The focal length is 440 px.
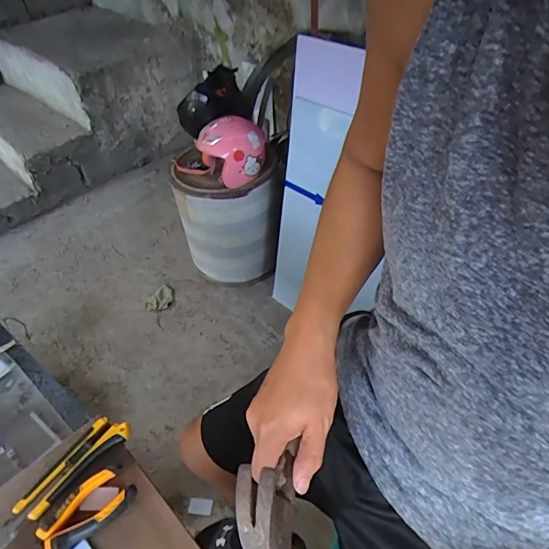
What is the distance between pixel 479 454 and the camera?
31.7 centimetres

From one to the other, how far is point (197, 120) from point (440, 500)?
57.74 inches

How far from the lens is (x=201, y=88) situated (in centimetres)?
156.6

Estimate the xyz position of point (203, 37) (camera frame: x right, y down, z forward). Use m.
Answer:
(-0.375, -1.256, 2.315)

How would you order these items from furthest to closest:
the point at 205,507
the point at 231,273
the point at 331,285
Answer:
the point at 231,273
the point at 205,507
the point at 331,285

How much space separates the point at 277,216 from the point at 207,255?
310 mm

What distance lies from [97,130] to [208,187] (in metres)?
1.05

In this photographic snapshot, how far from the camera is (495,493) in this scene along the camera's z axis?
32.8cm

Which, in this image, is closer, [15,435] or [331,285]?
[331,285]

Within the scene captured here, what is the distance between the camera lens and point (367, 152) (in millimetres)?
449

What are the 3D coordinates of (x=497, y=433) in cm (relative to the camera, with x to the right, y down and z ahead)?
(15.4, 11.0, 30.1)

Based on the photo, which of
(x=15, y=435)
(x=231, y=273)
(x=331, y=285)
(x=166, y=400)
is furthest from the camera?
(x=231, y=273)

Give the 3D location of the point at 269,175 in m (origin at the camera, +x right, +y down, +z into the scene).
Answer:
(-0.017, -0.348, 1.540)

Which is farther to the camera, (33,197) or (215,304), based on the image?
(33,197)

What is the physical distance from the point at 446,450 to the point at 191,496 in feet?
3.44

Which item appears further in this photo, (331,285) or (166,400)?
(166,400)

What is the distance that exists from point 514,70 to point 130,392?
4.693 ft

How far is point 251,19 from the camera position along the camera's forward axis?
203.1 centimetres

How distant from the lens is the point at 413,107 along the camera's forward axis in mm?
289

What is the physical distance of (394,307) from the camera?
0.38 meters

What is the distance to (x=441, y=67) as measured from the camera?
0.27 meters

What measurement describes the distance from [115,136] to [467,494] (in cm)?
235.9

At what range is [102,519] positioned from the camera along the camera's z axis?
45.1cm
